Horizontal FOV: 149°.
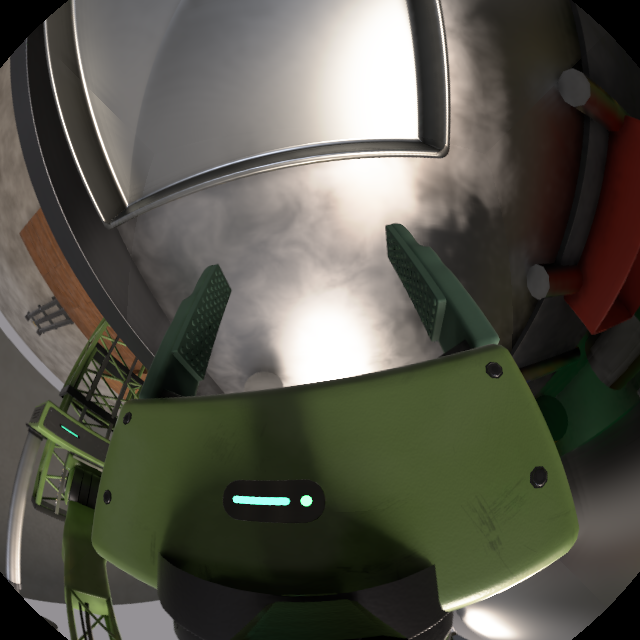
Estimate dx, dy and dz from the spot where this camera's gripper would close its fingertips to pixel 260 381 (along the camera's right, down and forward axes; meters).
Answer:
(-0.094, 0.145, 0.271)

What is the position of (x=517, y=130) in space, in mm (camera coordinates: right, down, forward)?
(228, -218, 154)

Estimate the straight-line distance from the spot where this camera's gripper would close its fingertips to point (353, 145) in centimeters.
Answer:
12.6

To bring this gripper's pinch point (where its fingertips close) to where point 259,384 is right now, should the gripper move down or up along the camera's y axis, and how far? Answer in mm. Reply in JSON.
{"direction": "down", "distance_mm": 149}

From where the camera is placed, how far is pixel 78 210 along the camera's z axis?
15.3 cm

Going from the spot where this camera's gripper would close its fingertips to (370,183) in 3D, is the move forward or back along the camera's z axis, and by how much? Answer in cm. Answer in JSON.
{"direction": "forward", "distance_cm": 7.8}

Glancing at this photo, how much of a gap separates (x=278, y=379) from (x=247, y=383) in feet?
0.182

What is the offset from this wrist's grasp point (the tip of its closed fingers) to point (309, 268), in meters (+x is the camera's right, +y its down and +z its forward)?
(-0.002, -0.025, 0.147)

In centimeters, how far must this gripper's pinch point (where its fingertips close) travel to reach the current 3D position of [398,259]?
5.6

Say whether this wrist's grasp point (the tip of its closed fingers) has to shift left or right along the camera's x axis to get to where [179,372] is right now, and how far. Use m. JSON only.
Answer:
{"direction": "left", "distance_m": 0.049}

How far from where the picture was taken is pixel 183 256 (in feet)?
0.863

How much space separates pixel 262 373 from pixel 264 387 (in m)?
0.030

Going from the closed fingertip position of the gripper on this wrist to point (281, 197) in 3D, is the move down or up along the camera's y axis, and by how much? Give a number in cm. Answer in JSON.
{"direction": "up", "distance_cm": 8.8}

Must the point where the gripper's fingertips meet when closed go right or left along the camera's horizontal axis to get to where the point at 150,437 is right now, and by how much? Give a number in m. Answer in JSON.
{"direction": "left", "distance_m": 0.032}

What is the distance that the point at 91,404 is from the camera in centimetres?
54.3

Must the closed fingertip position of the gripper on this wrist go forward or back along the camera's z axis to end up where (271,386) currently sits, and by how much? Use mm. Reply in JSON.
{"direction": "forward", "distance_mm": 267}

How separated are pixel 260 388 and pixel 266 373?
0.033 m

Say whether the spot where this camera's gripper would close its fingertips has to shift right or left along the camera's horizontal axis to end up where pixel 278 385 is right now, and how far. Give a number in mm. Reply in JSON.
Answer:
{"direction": "left", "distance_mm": 62}

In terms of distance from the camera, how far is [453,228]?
0.252 metres

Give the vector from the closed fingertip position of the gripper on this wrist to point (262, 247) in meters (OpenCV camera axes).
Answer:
(-0.055, -0.045, 0.124)
